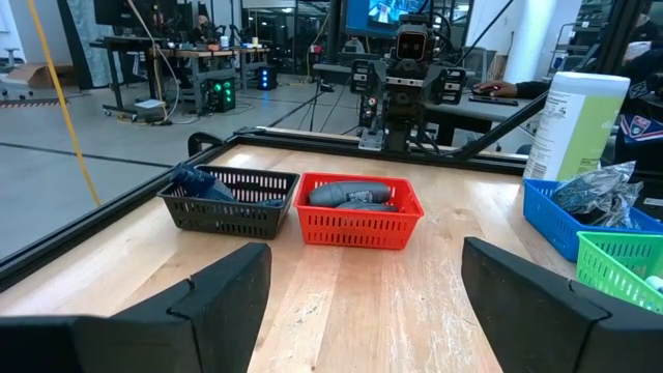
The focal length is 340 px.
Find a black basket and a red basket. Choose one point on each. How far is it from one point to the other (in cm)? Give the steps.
Black basket: at (238, 218), depth ≈ 40.8 cm
Red basket: at (335, 227), depth ≈ 40.3 cm
Offset in the image plane ≈ 11.8 cm
Depth offset = 40.8 − 40.3 = 0.5 cm
Total distance = √(offset in the image plane² + depth offset²) = √(11.8² + 0.5²) = 11.8 cm
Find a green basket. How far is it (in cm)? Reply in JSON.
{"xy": [615, 279], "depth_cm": 31.8}
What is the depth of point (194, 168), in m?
0.44
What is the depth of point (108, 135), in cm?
373.0
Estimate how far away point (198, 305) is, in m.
0.06
